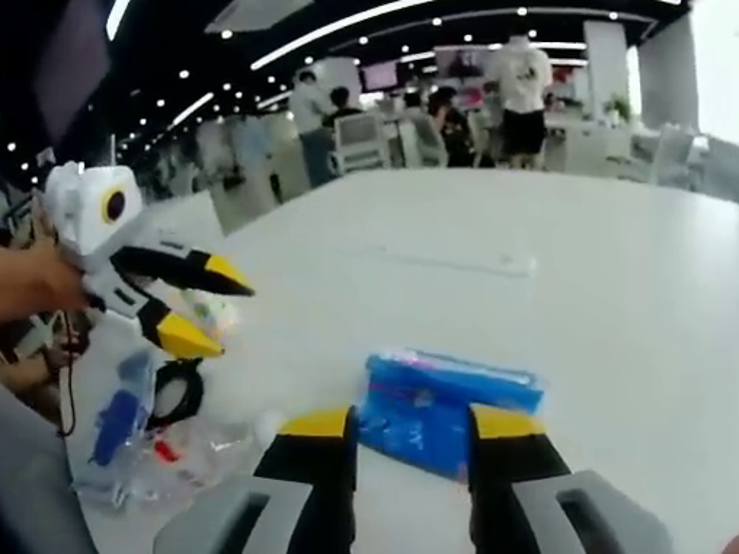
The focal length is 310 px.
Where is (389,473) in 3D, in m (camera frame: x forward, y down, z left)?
(0.188, 0.140, -0.010)

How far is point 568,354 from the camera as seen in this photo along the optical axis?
0.236 meters

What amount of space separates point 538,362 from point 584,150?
2.914 metres

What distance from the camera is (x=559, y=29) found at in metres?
3.274

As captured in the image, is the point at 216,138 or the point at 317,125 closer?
the point at 317,125

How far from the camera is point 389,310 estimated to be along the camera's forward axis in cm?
35.9

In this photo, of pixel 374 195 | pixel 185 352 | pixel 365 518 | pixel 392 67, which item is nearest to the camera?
pixel 365 518

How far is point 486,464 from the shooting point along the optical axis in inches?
2.67

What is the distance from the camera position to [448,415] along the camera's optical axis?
0.200 m

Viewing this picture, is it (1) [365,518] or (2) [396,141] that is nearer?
(1) [365,518]

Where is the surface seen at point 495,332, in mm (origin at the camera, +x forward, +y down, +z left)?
(288, 56, -125)

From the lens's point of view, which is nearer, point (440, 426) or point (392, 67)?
point (440, 426)

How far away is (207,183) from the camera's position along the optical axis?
4539 millimetres

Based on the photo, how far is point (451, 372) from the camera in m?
0.211

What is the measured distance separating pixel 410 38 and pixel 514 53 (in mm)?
3246

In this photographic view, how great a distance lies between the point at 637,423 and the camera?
0.490 feet

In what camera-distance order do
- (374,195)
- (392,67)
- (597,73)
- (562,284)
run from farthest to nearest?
(597,73) > (392,67) > (374,195) > (562,284)

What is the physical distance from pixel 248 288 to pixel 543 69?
8.950 ft

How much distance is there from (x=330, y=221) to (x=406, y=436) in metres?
0.559

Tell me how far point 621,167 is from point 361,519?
3.075 metres

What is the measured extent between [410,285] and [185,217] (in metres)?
1.974

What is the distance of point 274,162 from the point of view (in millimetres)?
4529

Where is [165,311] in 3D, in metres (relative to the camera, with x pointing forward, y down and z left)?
(0.184, 0.025, 0.147)
